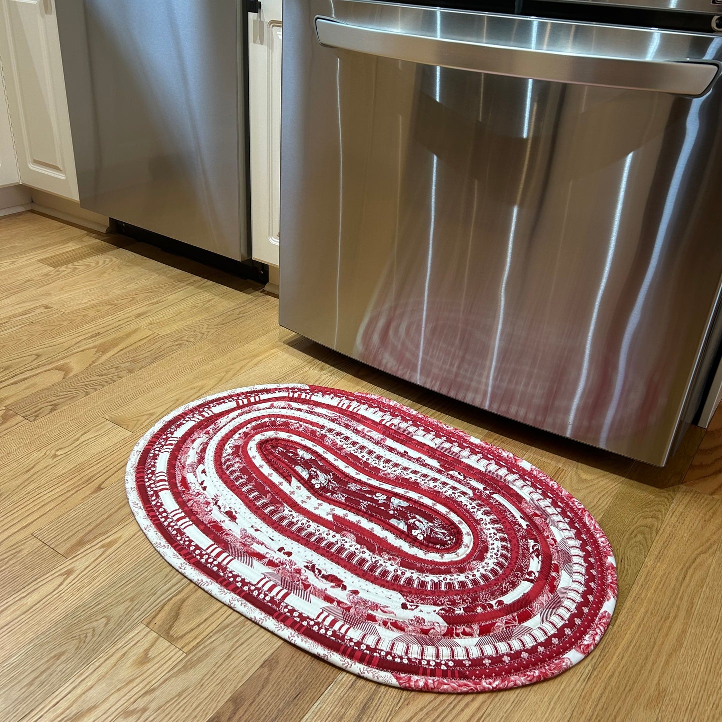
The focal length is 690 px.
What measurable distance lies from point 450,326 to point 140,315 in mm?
827

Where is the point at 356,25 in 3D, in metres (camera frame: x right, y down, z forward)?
(-0.01, -0.57, 1.17)

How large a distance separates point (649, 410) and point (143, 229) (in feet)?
4.99

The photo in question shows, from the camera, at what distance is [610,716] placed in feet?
2.72

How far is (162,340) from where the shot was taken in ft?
5.27

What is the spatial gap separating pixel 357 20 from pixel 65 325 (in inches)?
38.5

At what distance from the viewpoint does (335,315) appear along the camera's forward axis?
4.86ft

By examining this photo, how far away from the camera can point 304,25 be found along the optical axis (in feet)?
4.13

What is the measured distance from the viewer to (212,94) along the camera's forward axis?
1.57 meters

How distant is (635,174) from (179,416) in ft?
2.95

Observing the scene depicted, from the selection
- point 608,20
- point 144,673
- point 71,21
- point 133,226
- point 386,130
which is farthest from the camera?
point 133,226

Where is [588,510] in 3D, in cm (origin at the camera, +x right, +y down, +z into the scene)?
(38, 25, 116)

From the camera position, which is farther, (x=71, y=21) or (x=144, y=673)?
(x=71, y=21)

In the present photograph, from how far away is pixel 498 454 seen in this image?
128cm

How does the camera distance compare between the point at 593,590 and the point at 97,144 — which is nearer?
the point at 593,590

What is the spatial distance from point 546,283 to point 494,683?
2.09 ft

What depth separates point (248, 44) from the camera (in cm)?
151

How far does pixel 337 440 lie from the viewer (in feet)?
4.22

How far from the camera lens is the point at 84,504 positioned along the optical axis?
1.11m

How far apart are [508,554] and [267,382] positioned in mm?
643

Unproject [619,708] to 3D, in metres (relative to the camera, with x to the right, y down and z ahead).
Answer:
(0.32, 0.42, 0.84)

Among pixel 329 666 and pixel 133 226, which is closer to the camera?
pixel 329 666

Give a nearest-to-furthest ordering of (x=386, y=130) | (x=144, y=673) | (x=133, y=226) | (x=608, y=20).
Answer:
1. (x=144, y=673)
2. (x=608, y=20)
3. (x=386, y=130)
4. (x=133, y=226)
